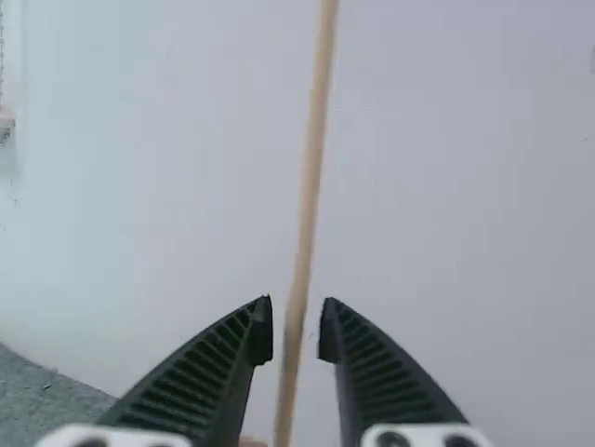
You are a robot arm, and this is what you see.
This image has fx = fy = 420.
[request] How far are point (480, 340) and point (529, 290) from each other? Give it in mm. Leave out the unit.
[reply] 46
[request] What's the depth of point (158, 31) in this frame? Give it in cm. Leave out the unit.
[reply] 35.2
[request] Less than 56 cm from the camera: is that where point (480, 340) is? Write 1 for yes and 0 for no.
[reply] 1
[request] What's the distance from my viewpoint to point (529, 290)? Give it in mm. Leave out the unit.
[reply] 268
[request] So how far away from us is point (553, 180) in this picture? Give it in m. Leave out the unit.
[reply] 0.257
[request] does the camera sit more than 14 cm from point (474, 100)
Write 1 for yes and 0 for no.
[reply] 1
